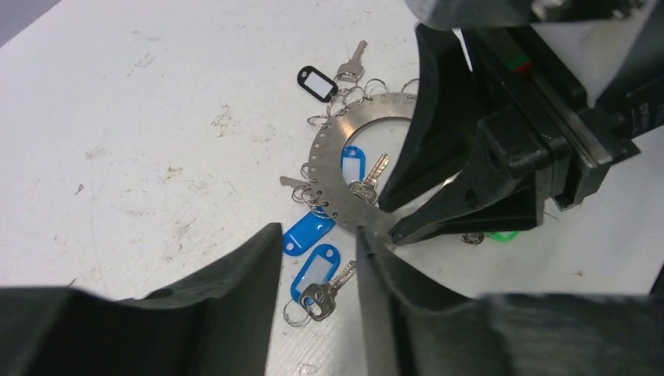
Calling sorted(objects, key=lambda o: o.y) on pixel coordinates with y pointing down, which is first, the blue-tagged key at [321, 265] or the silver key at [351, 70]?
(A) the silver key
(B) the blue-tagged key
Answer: (A) the silver key
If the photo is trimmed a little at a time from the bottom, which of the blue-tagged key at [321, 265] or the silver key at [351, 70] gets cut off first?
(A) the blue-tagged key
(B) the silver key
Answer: (A) the blue-tagged key
